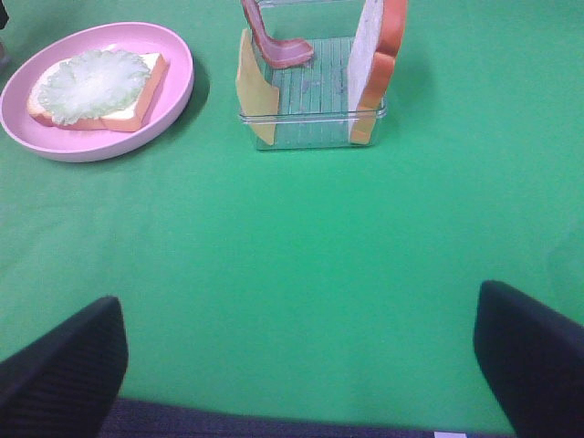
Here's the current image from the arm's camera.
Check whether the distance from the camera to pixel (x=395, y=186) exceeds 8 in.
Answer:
yes
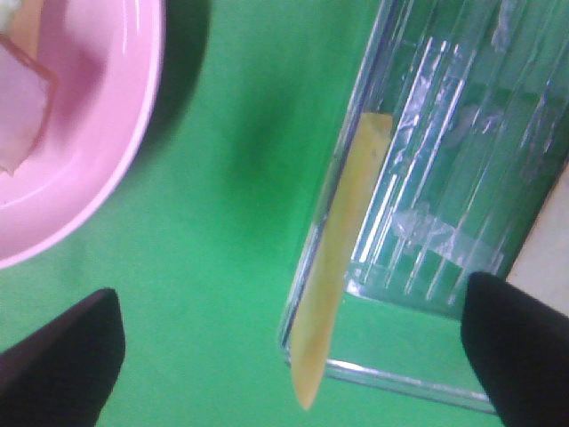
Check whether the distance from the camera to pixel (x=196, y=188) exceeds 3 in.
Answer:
yes
